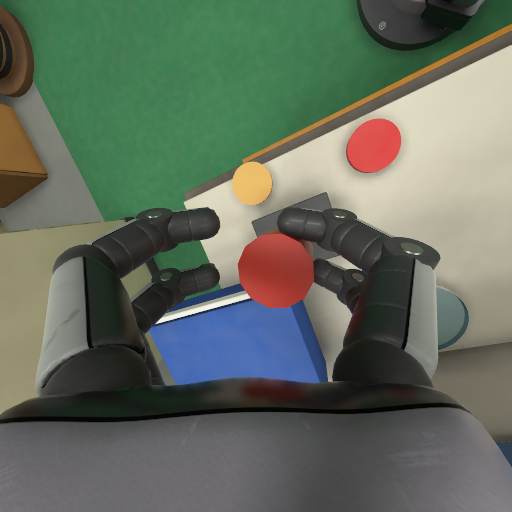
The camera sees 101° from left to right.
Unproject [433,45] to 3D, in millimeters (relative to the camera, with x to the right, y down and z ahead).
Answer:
(708, -839, 839)

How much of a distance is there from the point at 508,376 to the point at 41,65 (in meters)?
2.246

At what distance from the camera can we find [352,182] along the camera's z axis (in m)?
0.283

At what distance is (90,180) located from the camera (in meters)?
1.368

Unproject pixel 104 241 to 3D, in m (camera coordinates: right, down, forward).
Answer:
(-0.056, -0.005, 0.078)

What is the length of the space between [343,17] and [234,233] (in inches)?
46.14

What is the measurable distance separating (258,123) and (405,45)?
25.36 inches

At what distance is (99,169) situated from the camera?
1.332 metres

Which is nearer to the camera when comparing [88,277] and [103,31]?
[88,277]

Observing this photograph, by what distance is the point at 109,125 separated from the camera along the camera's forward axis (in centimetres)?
124.1

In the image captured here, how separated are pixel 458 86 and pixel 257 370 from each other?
41.5cm

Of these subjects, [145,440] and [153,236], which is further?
[153,236]

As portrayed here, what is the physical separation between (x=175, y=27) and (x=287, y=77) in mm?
616

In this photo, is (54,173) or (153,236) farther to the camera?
(54,173)

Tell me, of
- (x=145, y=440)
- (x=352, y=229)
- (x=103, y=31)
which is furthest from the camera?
(x=103, y=31)

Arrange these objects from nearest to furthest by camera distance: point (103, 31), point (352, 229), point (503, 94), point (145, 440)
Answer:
point (145, 440)
point (352, 229)
point (503, 94)
point (103, 31)

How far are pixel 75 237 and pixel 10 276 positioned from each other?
11.63 inches

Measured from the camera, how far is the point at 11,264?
2.553ft

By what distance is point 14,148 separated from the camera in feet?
4.290

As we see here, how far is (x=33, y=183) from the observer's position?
4.729 ft

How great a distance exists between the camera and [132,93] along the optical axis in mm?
1162

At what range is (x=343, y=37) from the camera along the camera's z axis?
896mm

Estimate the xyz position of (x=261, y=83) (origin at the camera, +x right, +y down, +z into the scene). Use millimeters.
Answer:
(26, -827, 1008)
